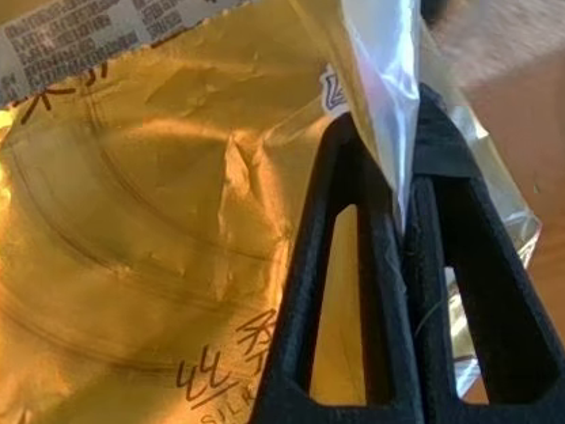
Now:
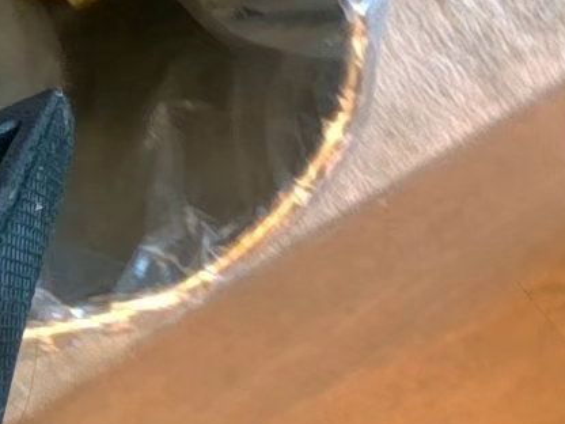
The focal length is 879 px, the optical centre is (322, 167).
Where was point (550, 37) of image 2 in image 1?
[557, 3]
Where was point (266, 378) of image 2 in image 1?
hidden
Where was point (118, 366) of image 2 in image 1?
hidden
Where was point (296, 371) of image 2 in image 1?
hidden
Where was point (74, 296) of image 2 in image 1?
hidden
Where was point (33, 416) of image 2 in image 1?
out of view
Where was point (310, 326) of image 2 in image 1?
hidden
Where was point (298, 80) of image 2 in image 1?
out of view
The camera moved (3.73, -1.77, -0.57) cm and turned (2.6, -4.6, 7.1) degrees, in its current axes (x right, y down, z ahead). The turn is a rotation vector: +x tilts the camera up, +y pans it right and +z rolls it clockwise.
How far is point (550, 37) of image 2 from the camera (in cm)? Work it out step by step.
Same point in image 1: (557, 3)
Lens distortion: small
Without the rotation = (557, 3) rotated by (-2.6, 4.6, -7.1) degrees = (612, 8)
Disparity in x = 612 − 550 = 62 px
Pixels from centre = 612 − 322 = 290 px
Depth = (focal length × move right − pixels from centre × move ahead) / disparity = (879 × 3.73 − 290 × (-0.57)) / 62 = (3278.67 − (-165.3)) / 62 = 3443.97 / 62 = 55.5 cm
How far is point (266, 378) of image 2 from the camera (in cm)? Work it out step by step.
Same point in image 1: hidden, so can't triangulate
Estimated depth ≈ 72.4 cm
